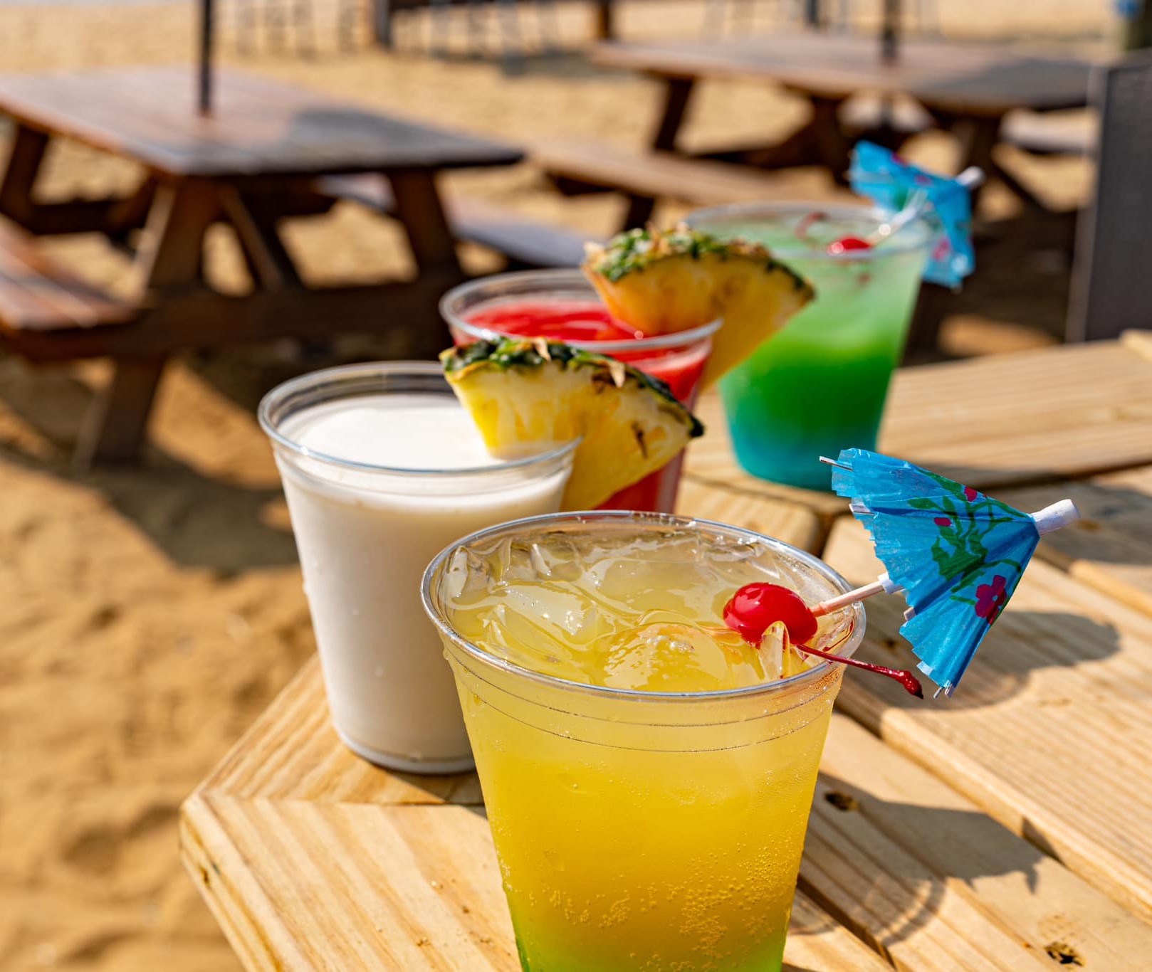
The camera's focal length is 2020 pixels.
- line length the pineapple wedge @ (569, 411) to the blue paper cocktail umbrella @ (940, 553): 15.3 centimetres
- depth reading for the pineapple wedge @ (569, 411): 60.8 centimetres
- the blue paper cocktail umbrella @ (940, 553) depth estimate: 49.2 centimetres
